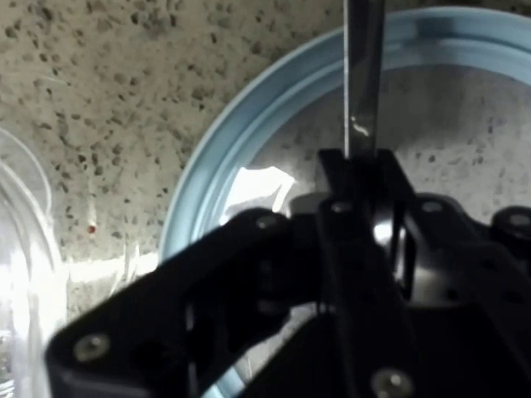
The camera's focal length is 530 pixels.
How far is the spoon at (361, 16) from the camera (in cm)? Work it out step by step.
True size ≈ 1.1 cm
Edges: (345, 16), (384, 16)
Size in the image = 384 − 345 = 39 px
Distance = focal length × true size ÷ size in the image = 530 × 1.1 ÷ 39 = 14.9 cm
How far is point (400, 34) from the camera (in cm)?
17.4
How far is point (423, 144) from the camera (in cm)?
18.6
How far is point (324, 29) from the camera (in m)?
0.177
